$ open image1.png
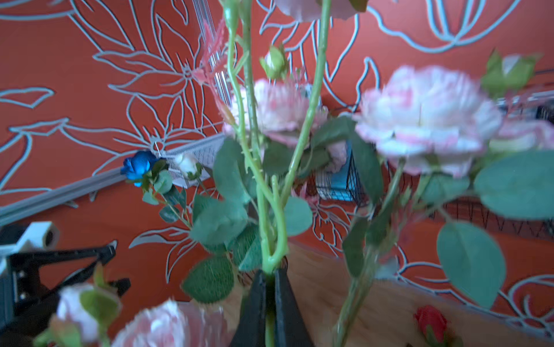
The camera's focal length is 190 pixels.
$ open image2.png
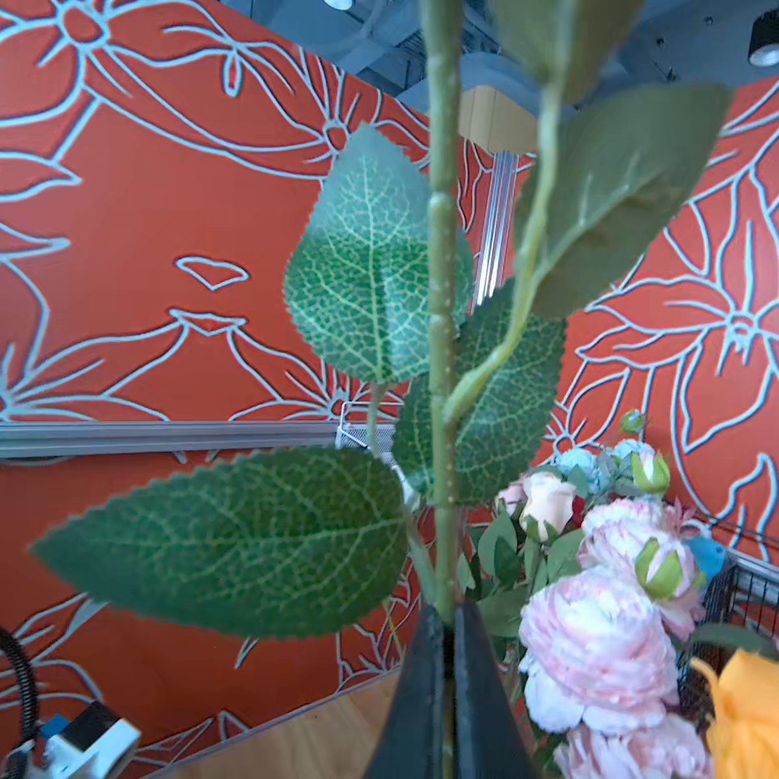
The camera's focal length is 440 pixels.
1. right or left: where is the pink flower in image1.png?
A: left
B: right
B: right
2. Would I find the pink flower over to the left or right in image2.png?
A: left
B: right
B: right
